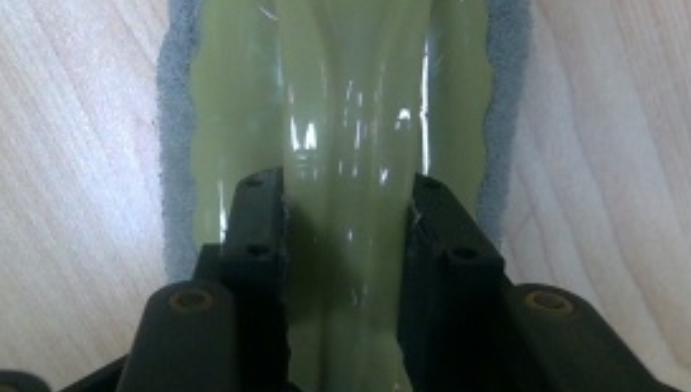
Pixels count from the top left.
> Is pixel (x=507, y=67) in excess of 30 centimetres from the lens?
no
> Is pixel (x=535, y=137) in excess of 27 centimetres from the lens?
no
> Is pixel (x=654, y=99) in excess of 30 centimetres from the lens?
no
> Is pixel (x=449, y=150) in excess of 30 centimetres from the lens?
no
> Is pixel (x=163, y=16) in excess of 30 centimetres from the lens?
no
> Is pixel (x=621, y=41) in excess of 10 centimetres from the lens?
yes
